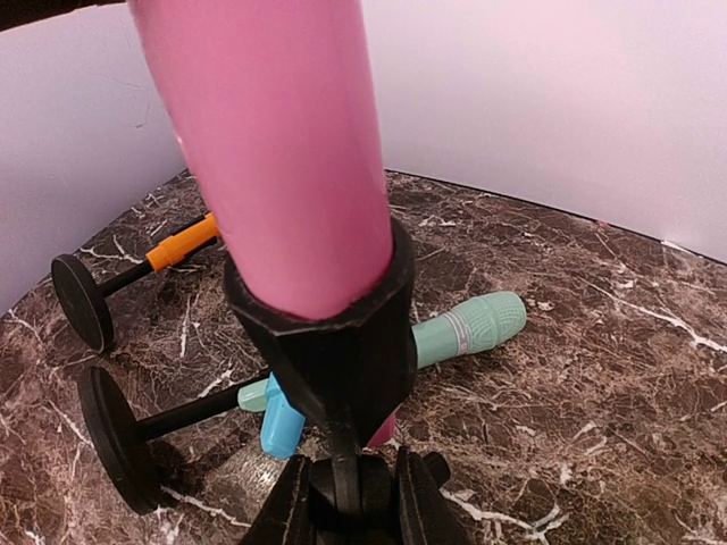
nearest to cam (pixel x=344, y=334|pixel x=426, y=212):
pixel x=344, y=334
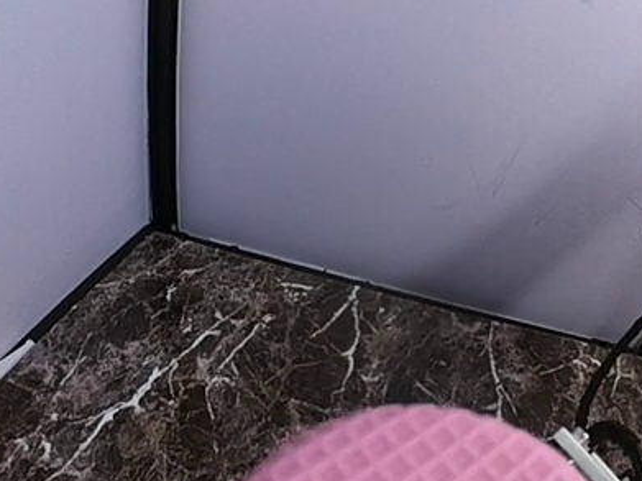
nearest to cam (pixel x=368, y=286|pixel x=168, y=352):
pixel x=168, y=352
